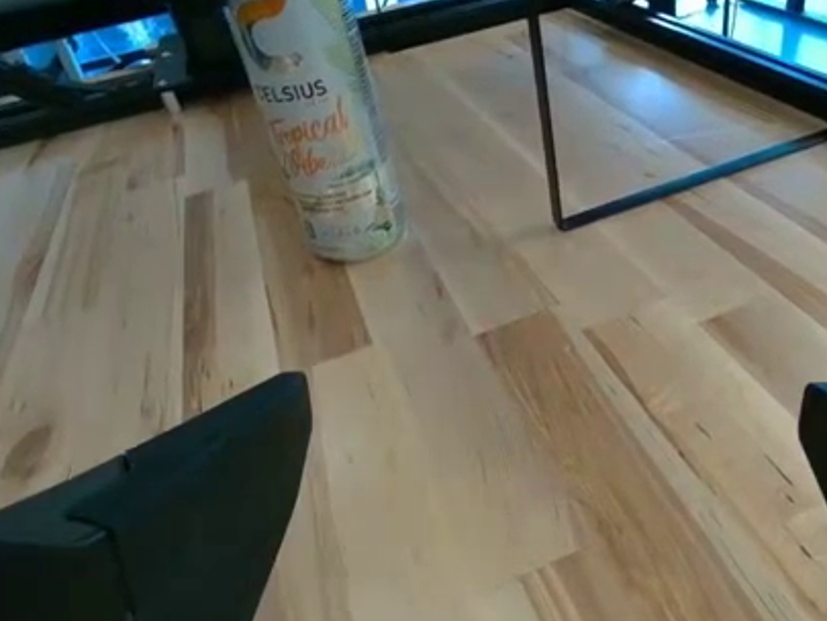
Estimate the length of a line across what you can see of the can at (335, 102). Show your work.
Physical size: about 5.5 cm
Edges: (265, 122), (374, 92)
Size in the image = sqrt((374 - 265)^2 + (122 - 92)^2) = 113 px
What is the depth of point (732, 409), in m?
0.253
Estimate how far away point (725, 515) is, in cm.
21.8
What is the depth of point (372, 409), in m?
0.278
